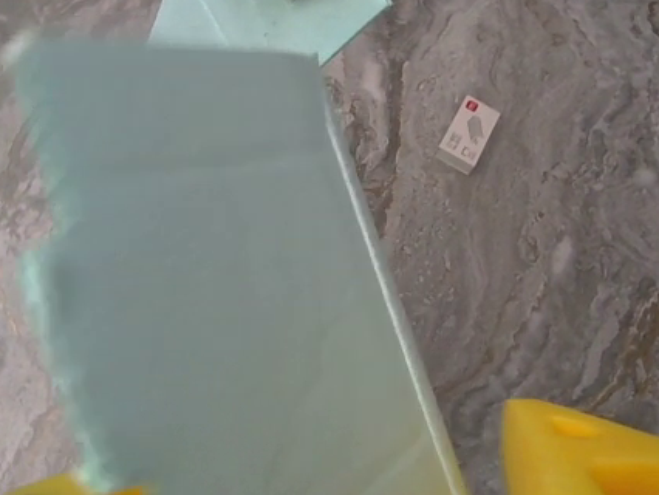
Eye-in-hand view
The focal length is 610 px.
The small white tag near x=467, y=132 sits 441 mm from the camera.
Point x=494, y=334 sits 410 mm from the camera.
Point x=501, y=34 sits 496 mm from the camera.
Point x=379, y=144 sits 445 mm from the camera.
